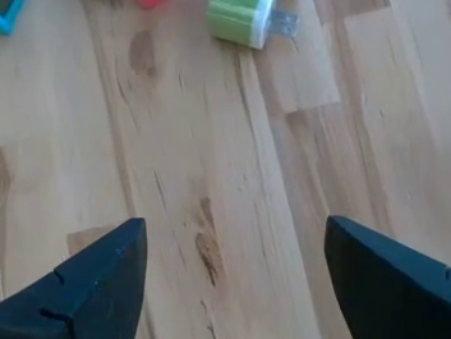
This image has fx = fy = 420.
Measured at the fingertips, my distance to the green roll is 157 mm.
